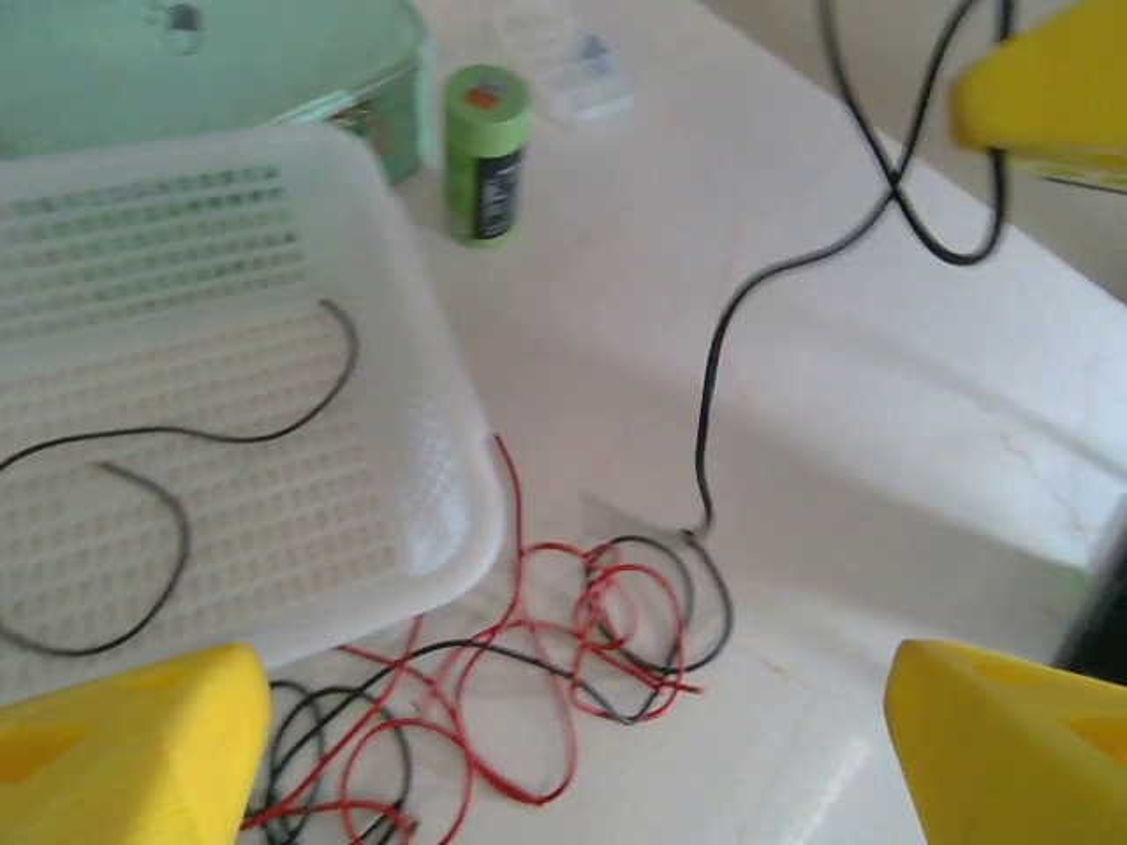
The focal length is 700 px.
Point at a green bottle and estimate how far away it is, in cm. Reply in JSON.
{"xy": [486, 97], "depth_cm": 38.8}
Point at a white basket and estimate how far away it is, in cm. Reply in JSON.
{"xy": [166, 268], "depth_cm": 38.1}
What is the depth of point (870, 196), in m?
0.555
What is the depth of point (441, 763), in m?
0.331
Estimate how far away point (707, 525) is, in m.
0.406
